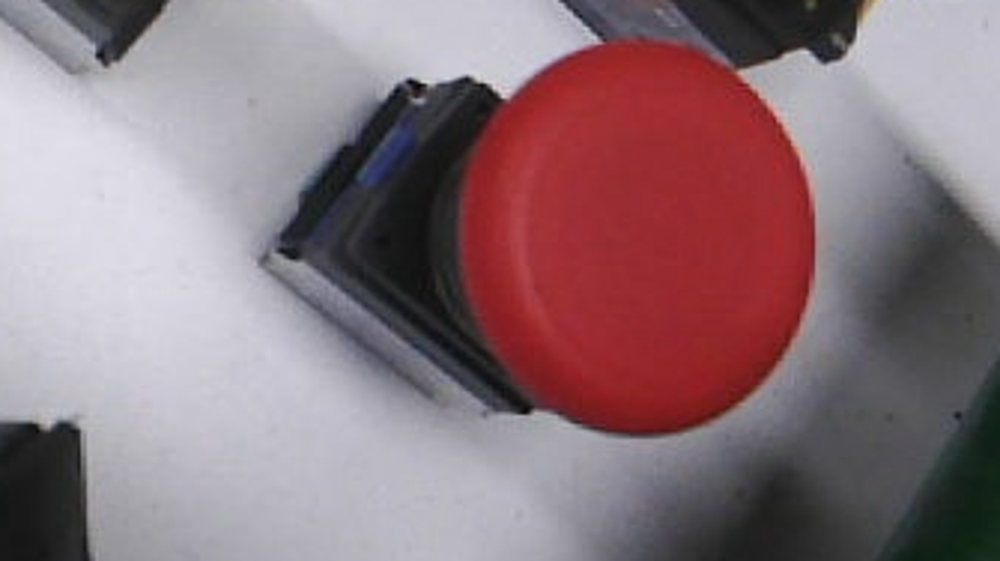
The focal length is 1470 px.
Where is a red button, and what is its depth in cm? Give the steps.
Position in the image: (637, 210)
Edges: (637, 43), (637, 431)
Apparent size = 431 - 43 = 388 px
Physical size ~ 3.8 cm
Depth = focal length * physical size / apparent size = 1470 * 3.8 / 388 = 14.4 cm
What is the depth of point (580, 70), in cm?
14.3
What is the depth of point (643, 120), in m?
0.144
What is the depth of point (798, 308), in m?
0.150
